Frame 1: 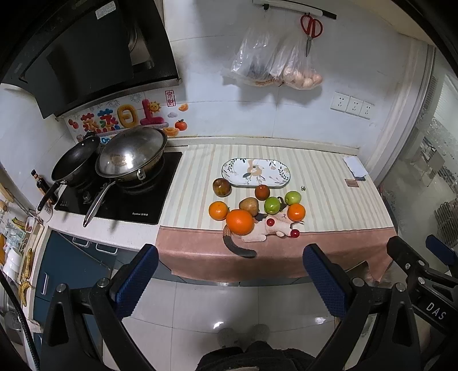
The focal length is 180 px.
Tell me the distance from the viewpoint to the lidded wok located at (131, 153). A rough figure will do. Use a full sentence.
From the look of it, the lidded wok located at (131, 153) is 54 cm from the camera.
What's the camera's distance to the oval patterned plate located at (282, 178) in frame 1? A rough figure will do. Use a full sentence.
In camera coordinates, the oval patterned plate located at (282, 178) in frame 1 has a depth of 65 cm.
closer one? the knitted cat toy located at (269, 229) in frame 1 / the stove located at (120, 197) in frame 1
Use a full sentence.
The nearer to the camera, of the knitted cat toy located at (269, 229) in frame 1 and the stove located at (120, 197) in frame 1, is the knitted cat toy.
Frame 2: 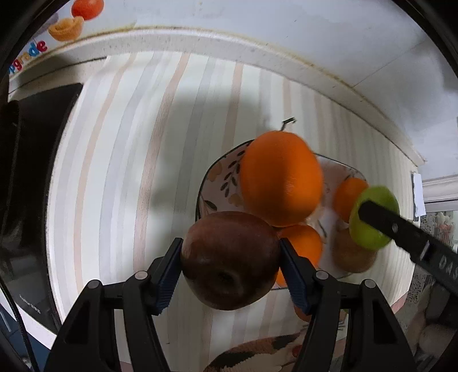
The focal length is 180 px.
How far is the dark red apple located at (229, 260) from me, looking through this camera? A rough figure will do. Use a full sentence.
The camera sees the dark red apple located at (229, 260) at a depth of 7 cm.
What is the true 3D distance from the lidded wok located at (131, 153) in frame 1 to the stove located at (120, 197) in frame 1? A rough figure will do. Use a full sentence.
The lidded wok located at (131, 153) in frame 1 and the stove located at (120, 197) in frame 1 sit about 19 cm from each other.
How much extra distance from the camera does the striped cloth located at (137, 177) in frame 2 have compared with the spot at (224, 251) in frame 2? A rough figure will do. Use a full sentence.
Behind the spot at (224, 251) in frame 2, at a greater camera distance, sits the striped cloth located at (137, 177) in frame 2, by 10 cm.
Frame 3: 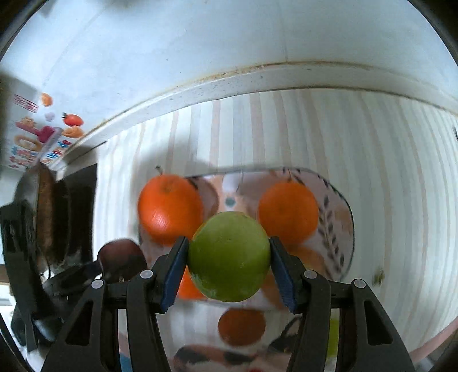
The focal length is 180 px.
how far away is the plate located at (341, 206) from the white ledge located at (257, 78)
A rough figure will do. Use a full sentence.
The direct distance between the white ledge located at (257, 78) and the plate located at (341, 206) works out to 21 cm.
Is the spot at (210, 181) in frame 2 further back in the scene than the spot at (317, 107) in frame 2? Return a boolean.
False
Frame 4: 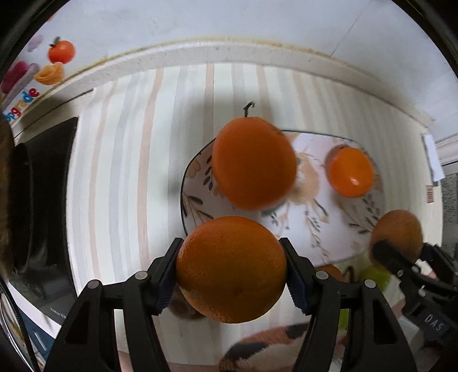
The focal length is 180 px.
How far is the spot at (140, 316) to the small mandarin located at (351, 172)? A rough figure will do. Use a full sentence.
Going straight from the spot at (140, 316) to the small mandarin located at (351, 172) covers 22 cm.
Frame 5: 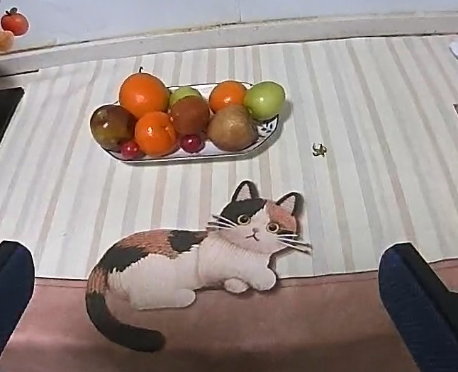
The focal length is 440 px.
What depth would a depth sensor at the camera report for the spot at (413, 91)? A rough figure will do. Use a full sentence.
Relative to the camera, the spot at (413, 91) sits at a depth of 69 cm.
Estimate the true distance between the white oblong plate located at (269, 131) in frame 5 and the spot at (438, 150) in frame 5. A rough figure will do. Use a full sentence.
The white oblong plate located at (269, 131) in frame 5 and the spot at (438, 150) in frame 5 are 26 cm apart.
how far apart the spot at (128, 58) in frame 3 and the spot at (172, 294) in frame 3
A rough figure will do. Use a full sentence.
The segment joining the spot at (128, 58) in frame 3 and the spot at (172, 294) in frame 3 has a length of 28 cm.
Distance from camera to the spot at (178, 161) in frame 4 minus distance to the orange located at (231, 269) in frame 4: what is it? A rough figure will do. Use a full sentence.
With the orange located at (231, 269) in frame 4 set to zero depth, the spot at (178, 161) in frame 4 sits at 13 cm.
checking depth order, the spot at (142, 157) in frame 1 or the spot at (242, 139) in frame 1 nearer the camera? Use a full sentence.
Of the spot at (142, 157) in frame 1 and the spot at (242, 139) in frame 1, the shallower in depth is the spot at (142, 157) in frame 1.
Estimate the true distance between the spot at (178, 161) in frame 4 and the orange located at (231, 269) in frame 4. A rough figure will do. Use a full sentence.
The segment joining the spot at (178, 161) in frame 4 and the orange located at (231, 269) in frame 4 has a length of 16 cm.
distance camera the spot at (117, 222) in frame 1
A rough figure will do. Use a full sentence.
Looking through the camera, the spot at (117, 222) in frame 1 is about 53 cm away.
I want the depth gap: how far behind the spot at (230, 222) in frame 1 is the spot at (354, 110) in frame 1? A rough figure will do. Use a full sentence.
With the spot at (230, 222) in frame 1 set to zero depth, the spot at (354, 110) in frame 1 sits at 10 cm.
